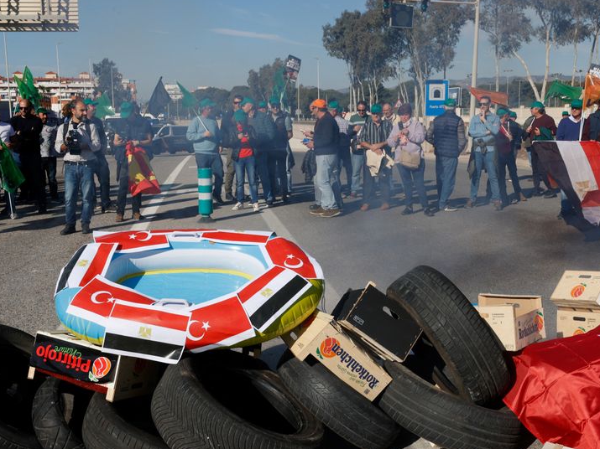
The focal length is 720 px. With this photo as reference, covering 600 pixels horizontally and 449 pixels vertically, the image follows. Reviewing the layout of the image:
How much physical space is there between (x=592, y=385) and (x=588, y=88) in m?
9.14

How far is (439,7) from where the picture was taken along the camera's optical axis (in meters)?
64.5

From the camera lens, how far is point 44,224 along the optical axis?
12470 millimetres

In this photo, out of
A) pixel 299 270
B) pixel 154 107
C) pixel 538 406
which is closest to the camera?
pixel 538 406

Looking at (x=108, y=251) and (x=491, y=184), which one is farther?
(x=491, y=184)

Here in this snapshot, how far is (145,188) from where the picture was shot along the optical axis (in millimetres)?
12552

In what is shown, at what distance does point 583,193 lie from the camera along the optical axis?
1019 cm

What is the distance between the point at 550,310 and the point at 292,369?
3353 mm

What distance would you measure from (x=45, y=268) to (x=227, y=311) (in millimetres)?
5255

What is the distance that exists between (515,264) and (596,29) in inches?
1821

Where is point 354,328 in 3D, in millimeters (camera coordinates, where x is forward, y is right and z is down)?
(4116, 312, 596)

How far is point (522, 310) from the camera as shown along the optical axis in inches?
200

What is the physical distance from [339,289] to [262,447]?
400 cm

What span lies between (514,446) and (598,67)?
14964 mm

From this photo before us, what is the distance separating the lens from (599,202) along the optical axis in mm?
10133

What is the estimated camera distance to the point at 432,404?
3831 millimetres

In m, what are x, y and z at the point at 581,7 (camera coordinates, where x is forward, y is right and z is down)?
(47.45, 18.75, -14.48)

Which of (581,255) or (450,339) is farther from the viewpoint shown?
(581,255)

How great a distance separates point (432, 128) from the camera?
13253 millimetres

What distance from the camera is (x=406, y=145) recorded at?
1275 cm

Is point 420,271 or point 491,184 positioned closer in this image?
point 420,271

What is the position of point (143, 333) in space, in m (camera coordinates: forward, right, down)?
(3.99, -0.86, 0.60)

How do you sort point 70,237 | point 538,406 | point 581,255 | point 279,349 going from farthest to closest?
point 70,237, point 581,255, point 279,349, point 538,406
